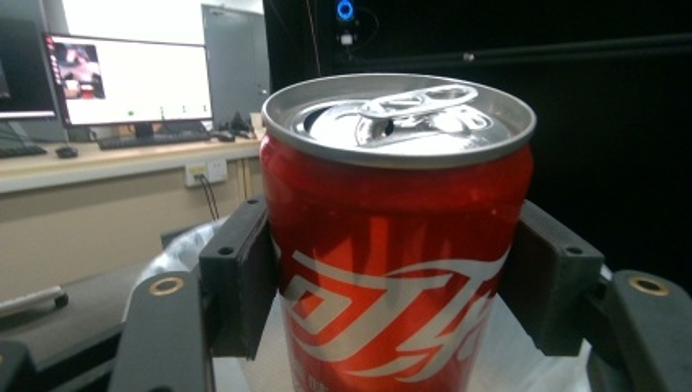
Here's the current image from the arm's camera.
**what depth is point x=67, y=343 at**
Approximately 141.7 cm

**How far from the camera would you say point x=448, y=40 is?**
Approximately 106.9 cm

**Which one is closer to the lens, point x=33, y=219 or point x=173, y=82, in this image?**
Point x=33, y=219

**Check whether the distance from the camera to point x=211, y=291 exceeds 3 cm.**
Yes

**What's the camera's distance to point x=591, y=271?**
Approximately 7.3 cm

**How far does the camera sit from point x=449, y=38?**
Approximately 106.5 cm

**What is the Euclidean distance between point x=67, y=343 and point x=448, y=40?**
Approximately 181.9 cm

